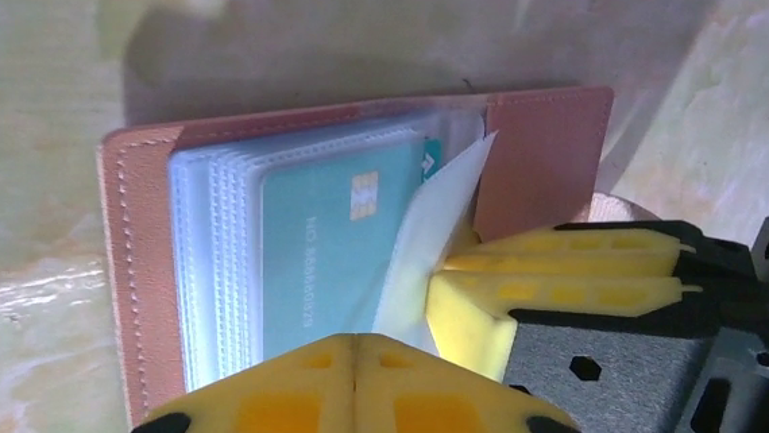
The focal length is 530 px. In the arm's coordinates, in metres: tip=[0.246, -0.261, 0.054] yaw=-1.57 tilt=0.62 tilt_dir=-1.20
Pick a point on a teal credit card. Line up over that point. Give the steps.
Teal credit card: at (332, 211)
Where the gripper would land: (291, 269)
Offset right in the picture: about 0.011 m
Offset up in the picture: about 0.011 m
Picture right, in the arm's axes = (cos(yaw), sin(yaw)) = (cos(-1.57), sin(-1.57)) = (0.001, -1.000)
Picture up, in the arm's axes = (-sin(yaw), cos(yaw)) = (1.000, 0.001)
Move = offset right * picture right + offset up * picture up = 0.011 * (0.001, -1.000) + 0.011 * (1.000, 0.001) = (0.011, -0.011) m
Goal = tip + move = (0.246, -0.261) + (0.011, -0.011) = (0.257, -0.272) m
Length of the move = sqrt(0.011^2 + (-0.011)^2) = 0.016 m
Lined up before moving (within 0.02 m)? 0.016 < 0.02, so yes
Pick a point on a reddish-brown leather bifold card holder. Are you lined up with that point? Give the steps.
Reddish-brown leather bifold card holder: at (536, 184)
Where the gripper would land: (291, 269)
Offset right in the picture: about 0.097 m
Offset up in the picture: about -0.002 m
Picture right, in the arm's axes = (cos(yaw), sin(yaw)) = (cos(-1.57), sin(-1.57)) = (0.001, -1.000)
Picture up, in the arm's axes = (-sin(yaw), cos(yaw)) = (1.000, 0.001)
Move = offset right * picture right + offset up * picture up = 0.097 * (0.001, -1.000) + (-0.002) * (1.000, 0.001) = (-0.002, -0.097) m
Goal = tip + move = (0.246, -0.261) + (-0.002, -0.097) = (0.244, -0.358) m
Length of the move = sqrt((-0.002)^2 + (-0.097)^2) = 0.097 m
Lined up (within 0.02 m)? 0.097 >= 0.02, so no
